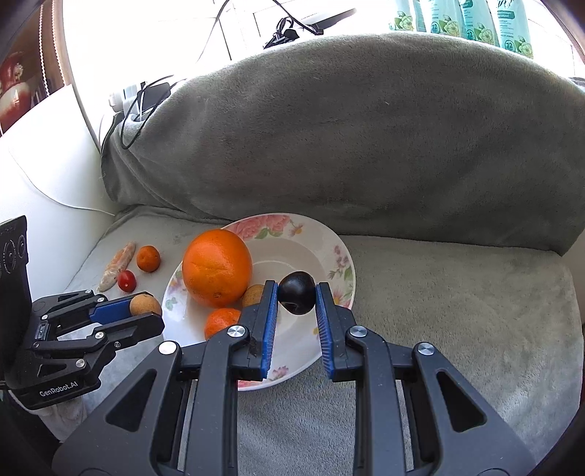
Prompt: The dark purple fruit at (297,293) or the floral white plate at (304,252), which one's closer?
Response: the dark purple fruit

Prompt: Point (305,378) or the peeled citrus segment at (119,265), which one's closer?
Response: point (305,378)

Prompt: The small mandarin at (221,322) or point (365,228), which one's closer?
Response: the small mandarin at (221,322)

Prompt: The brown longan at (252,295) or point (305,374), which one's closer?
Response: point (305,374)

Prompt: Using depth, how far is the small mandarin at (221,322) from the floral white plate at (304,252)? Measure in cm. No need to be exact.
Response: 10 cm

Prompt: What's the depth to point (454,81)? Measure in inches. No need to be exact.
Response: 4 in

